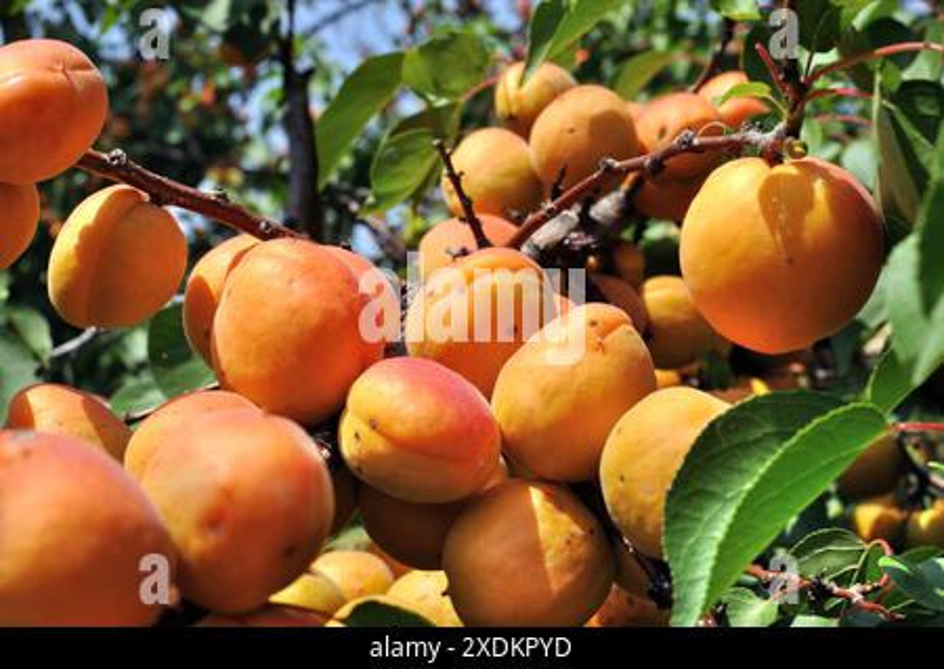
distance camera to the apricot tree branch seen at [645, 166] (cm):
46.2
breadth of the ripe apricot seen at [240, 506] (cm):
4.2
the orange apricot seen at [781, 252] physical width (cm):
4.8
